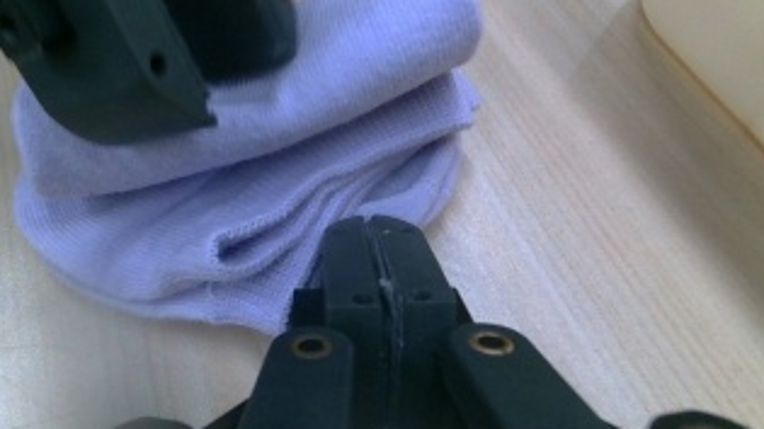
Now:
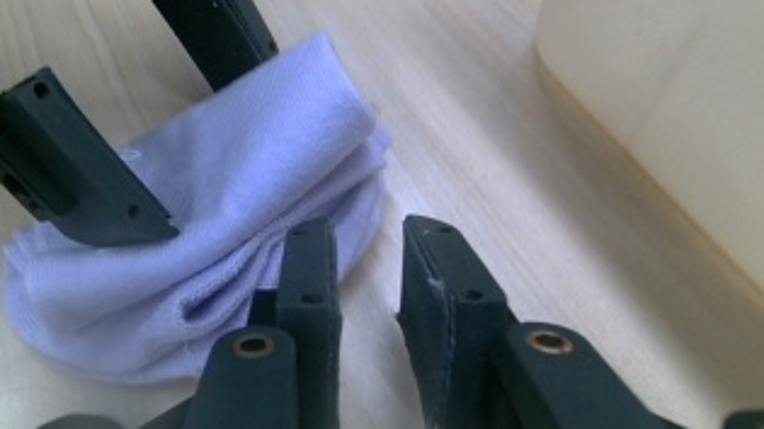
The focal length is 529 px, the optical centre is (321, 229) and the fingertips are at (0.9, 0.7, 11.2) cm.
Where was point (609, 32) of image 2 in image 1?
out of view
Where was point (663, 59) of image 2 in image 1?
out of view
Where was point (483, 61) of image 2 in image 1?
[574, 15]
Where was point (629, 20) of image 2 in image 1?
out of view
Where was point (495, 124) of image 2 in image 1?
[586, 88]
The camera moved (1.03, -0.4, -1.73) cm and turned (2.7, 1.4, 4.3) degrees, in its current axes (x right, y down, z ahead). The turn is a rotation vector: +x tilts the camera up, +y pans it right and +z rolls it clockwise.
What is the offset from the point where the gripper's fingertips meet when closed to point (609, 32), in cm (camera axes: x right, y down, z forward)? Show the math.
Match in image 1: out of view, so can't triangulate
Depth ~ 12.5 cm
Right of the camera = (x - centre x) * depth / focal length = (609 - 321) * 12.5 / 529 = 6.8 cm
Down from the camera = (y - centre y) * depth / focal length = (32 - 229) * 12.5 / 529 = -4.7 cm
From the fingertips = (right, down, depth) - fingertips = (6.8, -4.7, 12.5) - (0.9, 0.7, 11.2) = (5.9, -5.4, 1.3) cm
Between the fingers? no
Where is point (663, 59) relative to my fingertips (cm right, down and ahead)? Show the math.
Match in image 1: out of view, so can't triangulate
Depth ~ 11.4 cm
Right of the camera = (x - centre x) * depth / focal length = (663 - 321) * 11.4 / 529 = 7.4 cm
Down from the camera = (y - centre y) * depth / focal length = (59 - 229) * 11.4 / 529 = -3.7 cm
From the fingertips = (right, down, depth) - fingertips = (7.4, -3.7, 11.4) - (0.9, 0.7, 11.2) = (6.5, -4.4, 0.2) cm
Between the fingers? no
